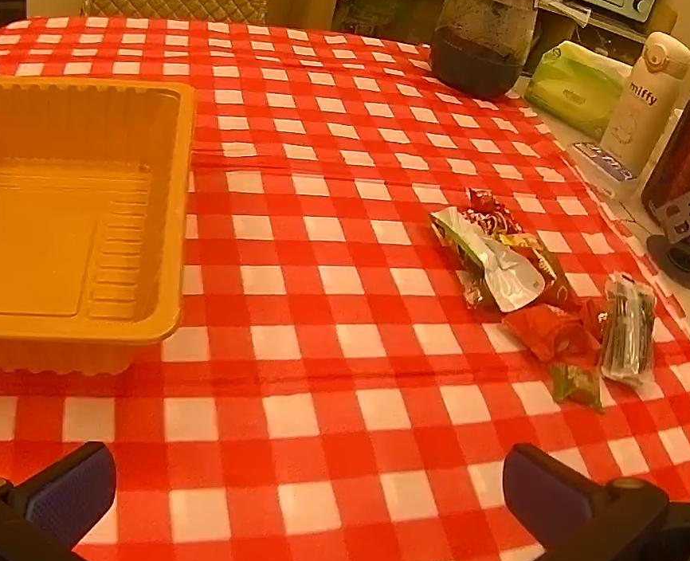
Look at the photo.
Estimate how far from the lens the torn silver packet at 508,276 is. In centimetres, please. about 43.8 cm
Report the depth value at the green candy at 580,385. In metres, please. about 0.382 m
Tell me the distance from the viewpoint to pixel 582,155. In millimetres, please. about 645 mm
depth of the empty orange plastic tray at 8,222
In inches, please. about 15.1 in
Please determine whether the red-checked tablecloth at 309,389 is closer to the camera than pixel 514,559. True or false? false
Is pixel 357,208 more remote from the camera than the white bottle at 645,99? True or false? false
